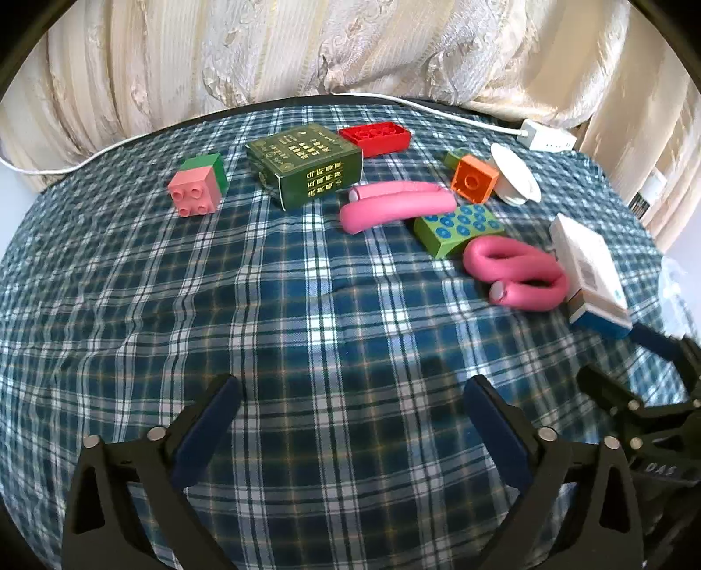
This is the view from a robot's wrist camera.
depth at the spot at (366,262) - 0.152 meters
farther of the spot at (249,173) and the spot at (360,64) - The spot at (360,64)
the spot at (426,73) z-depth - 0.277 meters
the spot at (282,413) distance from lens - 0.106 meters
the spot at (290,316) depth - 0.129 meters
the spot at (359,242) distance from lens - 0.161 meters
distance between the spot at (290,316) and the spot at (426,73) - 0.386 meters
